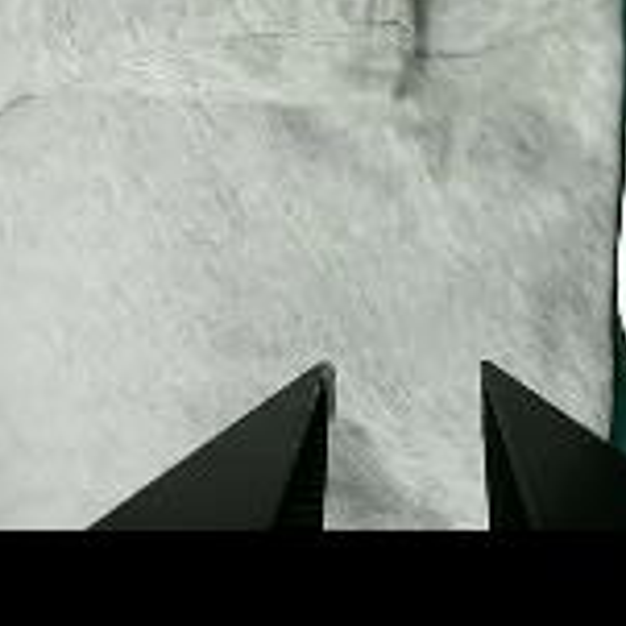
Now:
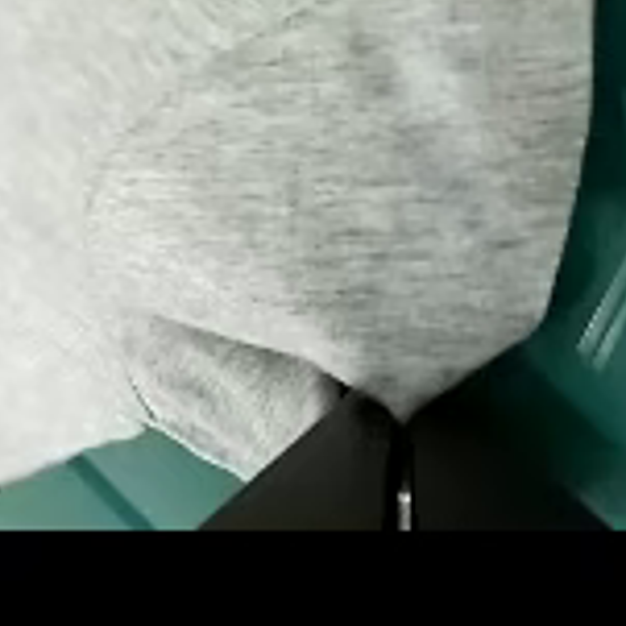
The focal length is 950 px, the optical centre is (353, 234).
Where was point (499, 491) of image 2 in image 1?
on the gripper
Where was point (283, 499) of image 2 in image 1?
on the gripper
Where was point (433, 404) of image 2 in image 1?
on the gripper
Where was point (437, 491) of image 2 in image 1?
on the gripper
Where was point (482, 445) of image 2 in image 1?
on the gripper
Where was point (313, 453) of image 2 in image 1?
on the gripper
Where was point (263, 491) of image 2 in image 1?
on the gripper
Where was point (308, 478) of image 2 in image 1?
on the gripper
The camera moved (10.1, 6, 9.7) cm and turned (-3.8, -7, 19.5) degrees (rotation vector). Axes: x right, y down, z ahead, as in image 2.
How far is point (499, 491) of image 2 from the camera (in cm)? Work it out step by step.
In image 1: it moves with the camera, so can't triangulate
Depth by eye ~ 11.4 cm
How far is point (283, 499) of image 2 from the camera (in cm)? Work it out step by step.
In image 1: it moves with the camera, so can't triangulate
Depth by eye ~ 11.3 cm
